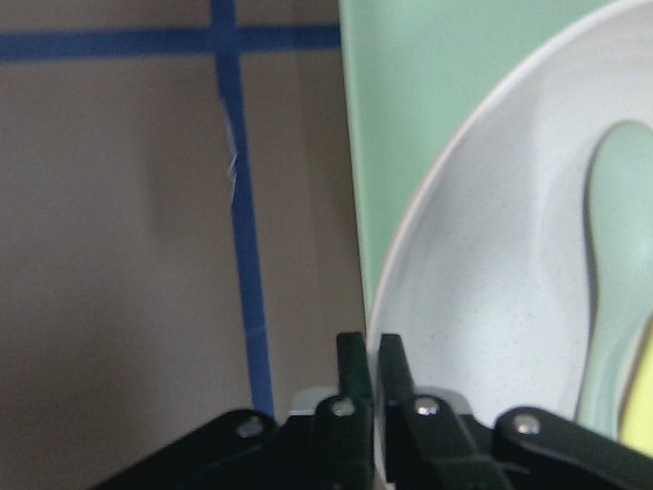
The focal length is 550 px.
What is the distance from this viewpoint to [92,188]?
20.9cm

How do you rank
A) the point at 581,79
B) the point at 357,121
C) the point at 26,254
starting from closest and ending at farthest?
the point at 581,79, the point at 26,254, the point at 357,121

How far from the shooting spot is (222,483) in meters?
0.10

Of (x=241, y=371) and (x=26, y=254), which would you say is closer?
(x=26, y=254)

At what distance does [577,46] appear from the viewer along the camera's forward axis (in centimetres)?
14.2

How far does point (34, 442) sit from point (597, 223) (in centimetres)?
22.6

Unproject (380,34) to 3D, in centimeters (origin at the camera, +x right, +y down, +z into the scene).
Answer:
(2.3, -9.1, 23.3)

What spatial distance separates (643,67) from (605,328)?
8.7 centimetres

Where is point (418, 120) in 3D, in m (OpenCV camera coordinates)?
(0.042, -0.057, 0.247)

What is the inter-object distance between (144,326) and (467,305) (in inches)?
5.21

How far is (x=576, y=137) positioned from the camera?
15.9 centimetres

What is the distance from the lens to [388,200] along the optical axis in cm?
25.2

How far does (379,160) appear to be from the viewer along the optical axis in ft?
0.81

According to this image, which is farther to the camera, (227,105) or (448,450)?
(227,105)

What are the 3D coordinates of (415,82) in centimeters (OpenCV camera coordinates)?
(4.0, -7.3, 24.2)

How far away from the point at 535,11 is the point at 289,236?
15.7 cm

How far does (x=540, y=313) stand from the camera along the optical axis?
18.2 cm

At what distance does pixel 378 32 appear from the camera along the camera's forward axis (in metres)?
0.23

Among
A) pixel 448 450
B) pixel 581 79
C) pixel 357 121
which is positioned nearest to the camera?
pixel 448 450

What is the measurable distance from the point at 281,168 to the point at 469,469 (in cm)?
16.8

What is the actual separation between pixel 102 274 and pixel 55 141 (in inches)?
2.10

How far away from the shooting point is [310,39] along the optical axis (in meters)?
0.23

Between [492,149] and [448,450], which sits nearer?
[448,450]
